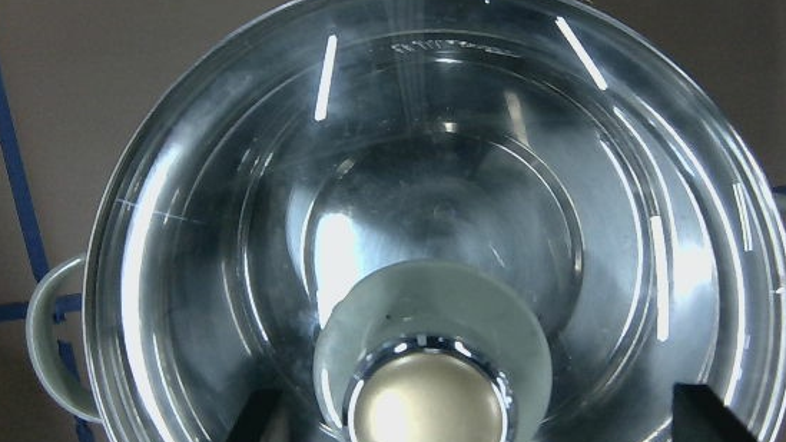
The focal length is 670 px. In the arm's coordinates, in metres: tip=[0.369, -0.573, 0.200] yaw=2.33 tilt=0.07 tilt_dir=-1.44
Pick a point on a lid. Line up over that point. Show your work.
Lid: at (487, 128)
Where the gripper would land: (474, 396)
Error right in the picture: about 0.010 m
Error up in the picture: about 0.064 m
Picture right, in the arm's axes = (cos(yaw), sin(yaw)) = (cos(2.33), sin(2.33)) = (-0.688, 0.725)
Picture up, in the arm's axes = (-sin(yaw), cos(yaw)) = (-0.725, -0.688)
Move = error right * picture right + error up * picture up = 0.010 * (-0.688, 0.725) + 0.064 * (-0.725, -0.688) = (-0.053, -0.037) m
New position = tip + move = (0.369, -0.573) + (-0.053, -0.037) = (0.316, -0.610) m
Distance to move = sqrt((-0.053)^2 + (-0.037)^2) = 0.065 m
Lined up before the move (within 0.02 m)? 0.065 >= 0.02, so no
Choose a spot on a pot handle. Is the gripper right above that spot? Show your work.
Pot handle: at (57, 379)
Where the gripper would land: (474, 396)
Error right in the picture: about -0.159 m
Error up in the picture: about -0.028 m (as if seen from straight overhead; perspective puts the point's pixel above the landing spot)
Picture right, in the arm's axes = (cos(yaw), sin(yaw)) = (cos(2.33), sin(2.33)) = (-0.688, 0.725)
Picture up, in the arm's axes = (-sin(yaw), cos(yaw)) = (-0.725, -0.688)
Move = error right * picture right + error up * picture up = -0.159 * (-0.688, 0.725) + (-0.028) * (-0.725, -0.688) = (0.130, -0.096) m
New position = tip + move = (0.369, -0.573) + (0.130, -0.096) = (0.499, -0.669) m
Distance to move = sqrt(0.130^2 + (-0.096)^2) = 0.162 m
Lined up (within 0.02 m)? 0.162 >= 0.02, so no
